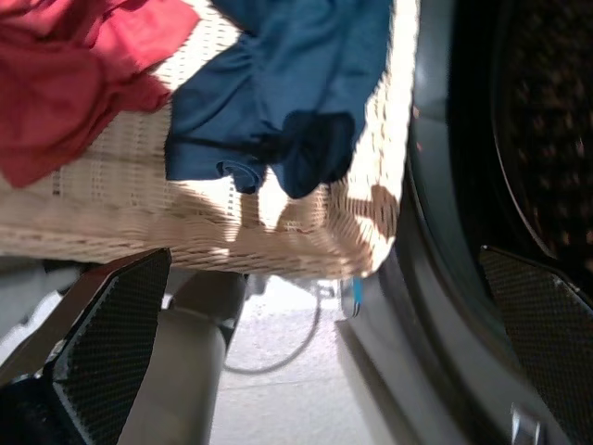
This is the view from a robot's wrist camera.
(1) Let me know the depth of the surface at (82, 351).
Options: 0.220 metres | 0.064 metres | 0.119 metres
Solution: 0.064 metres
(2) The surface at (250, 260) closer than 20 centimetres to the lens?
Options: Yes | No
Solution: No
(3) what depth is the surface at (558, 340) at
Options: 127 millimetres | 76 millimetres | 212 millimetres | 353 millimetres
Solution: 76 millimetres
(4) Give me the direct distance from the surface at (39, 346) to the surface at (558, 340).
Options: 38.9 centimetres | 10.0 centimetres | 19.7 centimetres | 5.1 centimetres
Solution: 10.0 centimetres
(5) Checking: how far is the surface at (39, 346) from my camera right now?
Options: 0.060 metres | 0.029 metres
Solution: 0.060 metres
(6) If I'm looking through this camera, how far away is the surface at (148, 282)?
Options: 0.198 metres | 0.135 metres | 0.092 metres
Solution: 0.092 metres
